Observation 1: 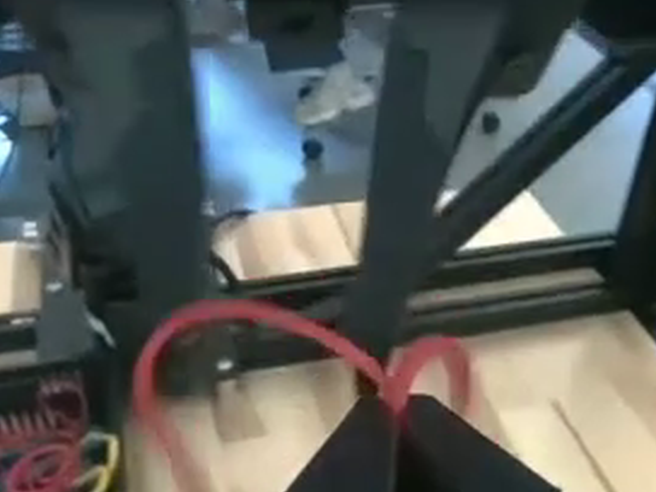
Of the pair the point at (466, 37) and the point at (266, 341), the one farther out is the point at (266, 341).
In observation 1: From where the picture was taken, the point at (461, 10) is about 4.6 inches away.
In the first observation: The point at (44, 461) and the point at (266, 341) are 6.3 inches apart.
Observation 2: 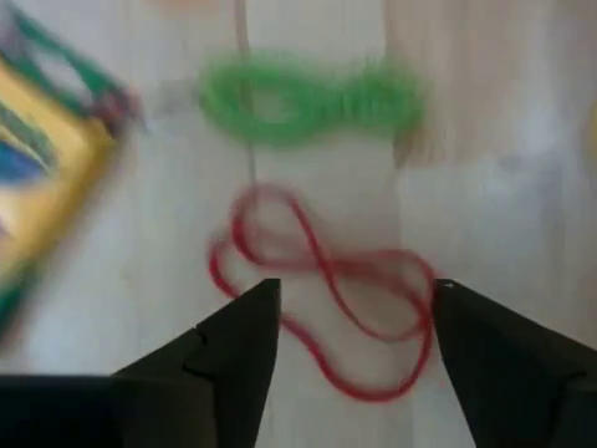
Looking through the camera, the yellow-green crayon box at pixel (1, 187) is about 5.6 inches away.
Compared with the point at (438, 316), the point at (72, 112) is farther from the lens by 1.7 inches.
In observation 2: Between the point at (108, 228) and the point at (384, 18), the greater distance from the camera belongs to the point at (108, 228).
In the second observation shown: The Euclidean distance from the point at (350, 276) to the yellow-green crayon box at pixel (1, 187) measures 4.8 inches.
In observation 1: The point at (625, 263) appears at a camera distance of 22.5 inches.
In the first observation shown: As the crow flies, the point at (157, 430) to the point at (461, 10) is 16.2 inches.
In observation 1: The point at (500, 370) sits 20.9 inches from the camera.
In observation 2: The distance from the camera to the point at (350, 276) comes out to 4.7 inches.
